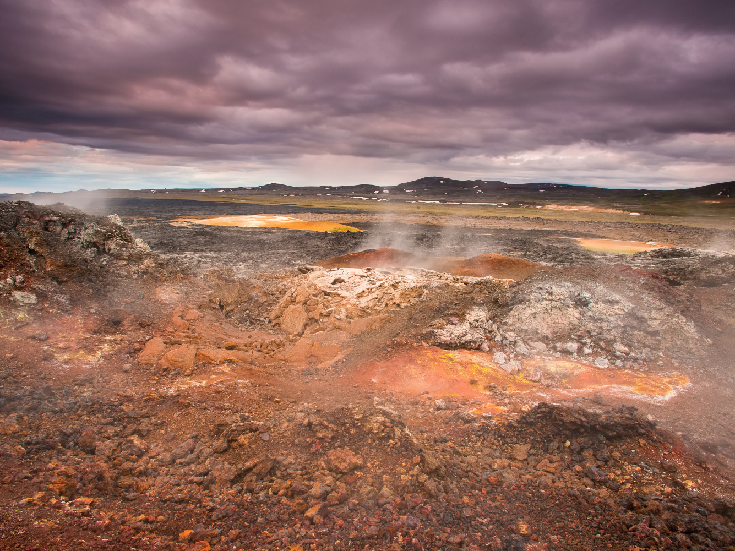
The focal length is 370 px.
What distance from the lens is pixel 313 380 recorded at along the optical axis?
329 inches

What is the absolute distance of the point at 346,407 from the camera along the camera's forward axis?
668cm

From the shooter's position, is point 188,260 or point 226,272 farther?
point 188,260

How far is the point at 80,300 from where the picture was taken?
32.3 feet

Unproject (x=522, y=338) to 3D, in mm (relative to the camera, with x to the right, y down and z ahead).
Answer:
(4110, 1688, 9818)

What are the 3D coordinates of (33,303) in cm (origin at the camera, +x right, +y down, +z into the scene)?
(-796, 66, 874)

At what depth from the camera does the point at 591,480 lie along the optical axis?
16.0ft

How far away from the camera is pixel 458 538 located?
3.93 meters

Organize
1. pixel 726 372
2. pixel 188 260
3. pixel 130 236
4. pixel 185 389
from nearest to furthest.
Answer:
pixel 185 389 → pixel 726 372 → pixel 130 236 → pixel 188 260

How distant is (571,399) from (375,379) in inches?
155

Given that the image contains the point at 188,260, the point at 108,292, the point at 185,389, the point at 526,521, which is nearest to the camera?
the point at 526,521

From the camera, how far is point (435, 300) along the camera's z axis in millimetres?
12974

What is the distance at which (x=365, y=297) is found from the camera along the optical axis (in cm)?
1340

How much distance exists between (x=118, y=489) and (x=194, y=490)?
0.82 m

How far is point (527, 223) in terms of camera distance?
214 ft

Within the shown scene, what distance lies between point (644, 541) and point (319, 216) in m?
71.6

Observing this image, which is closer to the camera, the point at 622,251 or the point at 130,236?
the point at 130,236

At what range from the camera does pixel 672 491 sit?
4.56m

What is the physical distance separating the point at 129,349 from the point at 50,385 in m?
2.05

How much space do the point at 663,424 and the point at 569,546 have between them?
12.8 ft

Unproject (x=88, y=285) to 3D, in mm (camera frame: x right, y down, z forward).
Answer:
(-8183, 296, 10761)

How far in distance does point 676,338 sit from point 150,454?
39.1 ft

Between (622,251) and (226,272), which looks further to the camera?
(622,251)
